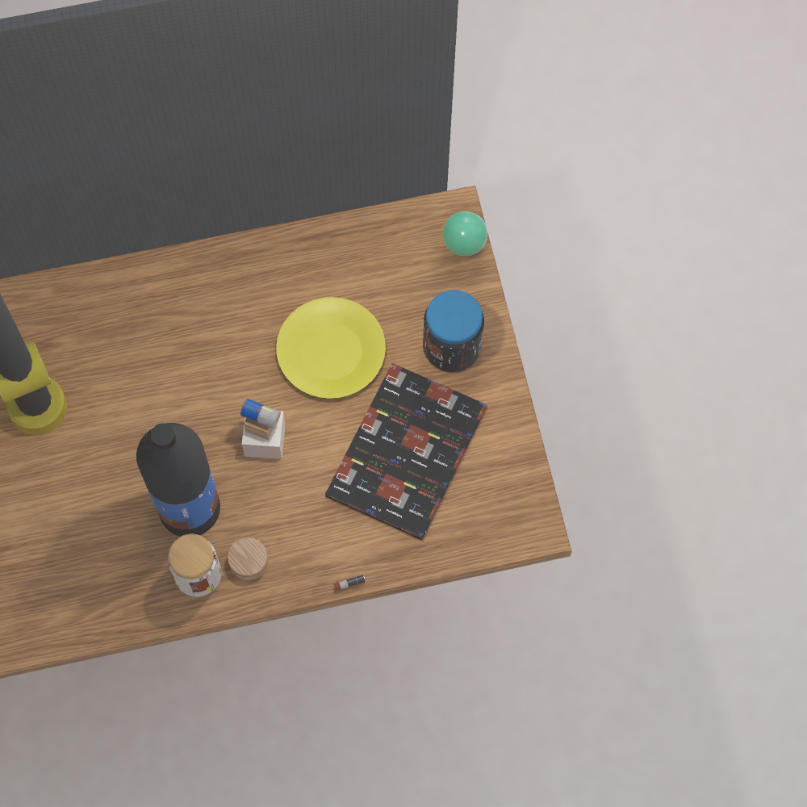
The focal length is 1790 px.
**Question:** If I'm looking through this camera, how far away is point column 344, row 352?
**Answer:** 8.6 ft.

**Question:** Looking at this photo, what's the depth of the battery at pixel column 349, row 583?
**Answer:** 8.2 ft.

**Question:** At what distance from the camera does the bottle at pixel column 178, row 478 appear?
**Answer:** 7.5 ft.

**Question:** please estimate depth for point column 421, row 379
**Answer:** 8.5 ft.

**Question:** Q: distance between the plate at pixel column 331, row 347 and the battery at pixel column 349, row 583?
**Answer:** 1.2 ft.

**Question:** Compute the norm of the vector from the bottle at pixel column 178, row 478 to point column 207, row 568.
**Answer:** 0.5 ft.

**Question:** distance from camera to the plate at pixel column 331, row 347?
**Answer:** 8.6 ft.

